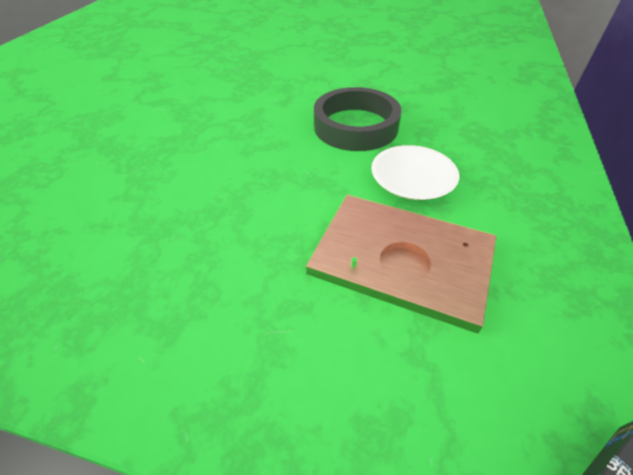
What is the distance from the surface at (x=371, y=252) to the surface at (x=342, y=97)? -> 9.1 inches
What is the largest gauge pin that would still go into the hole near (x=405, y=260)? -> 1.5 inches
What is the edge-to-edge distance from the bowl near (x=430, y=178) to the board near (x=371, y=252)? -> 0.5 inches
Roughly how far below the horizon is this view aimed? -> 48 deg
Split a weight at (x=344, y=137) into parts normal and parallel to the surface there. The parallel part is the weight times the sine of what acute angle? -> 90 deg
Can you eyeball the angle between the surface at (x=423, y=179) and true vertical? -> 90 deg
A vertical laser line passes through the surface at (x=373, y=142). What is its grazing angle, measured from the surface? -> 0 deg
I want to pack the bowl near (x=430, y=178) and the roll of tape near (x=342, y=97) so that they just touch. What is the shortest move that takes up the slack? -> 0.9 inches
